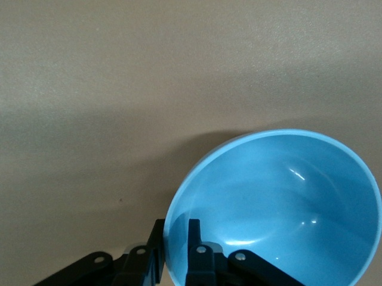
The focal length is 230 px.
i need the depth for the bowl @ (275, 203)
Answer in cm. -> approximately 17.8 centimeters
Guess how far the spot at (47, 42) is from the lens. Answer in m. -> approximately 0.152 meters
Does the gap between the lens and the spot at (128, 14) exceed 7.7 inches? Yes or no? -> no
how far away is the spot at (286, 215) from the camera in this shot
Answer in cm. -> approximately 17.9 centimeters
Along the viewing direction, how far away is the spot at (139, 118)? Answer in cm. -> approximately 16.8 centimeters
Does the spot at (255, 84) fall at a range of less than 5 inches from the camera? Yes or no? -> no
